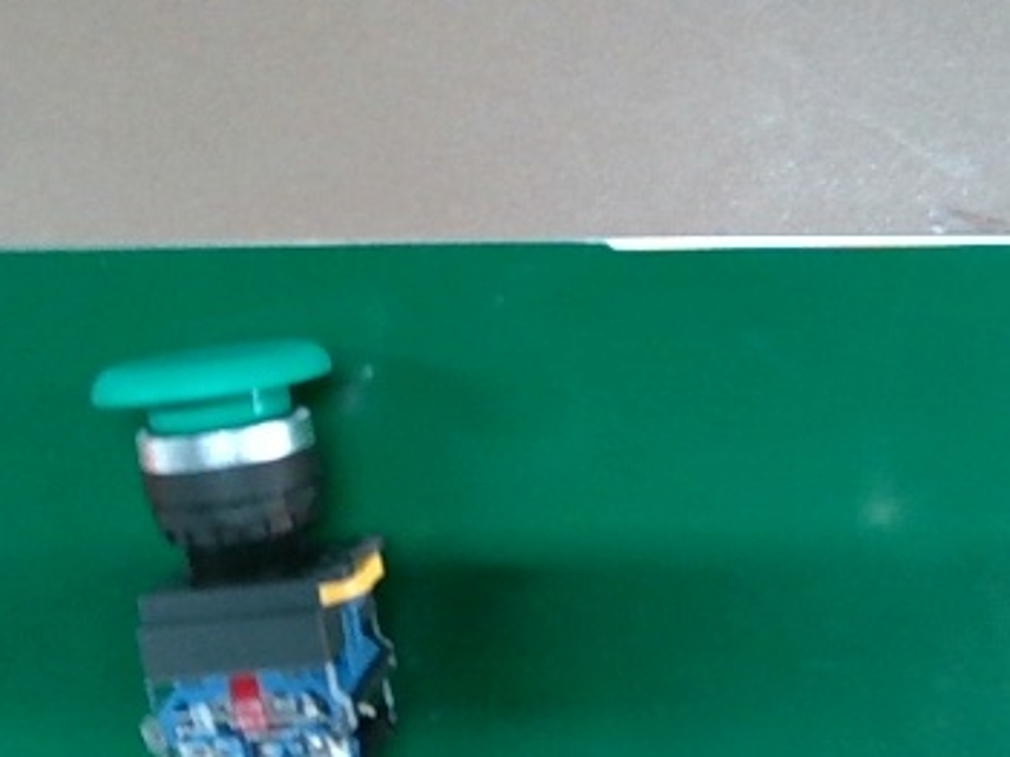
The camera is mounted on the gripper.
Along its longest axis, the green-capped button seen at (x=205, y=387) measures 3.9cm.
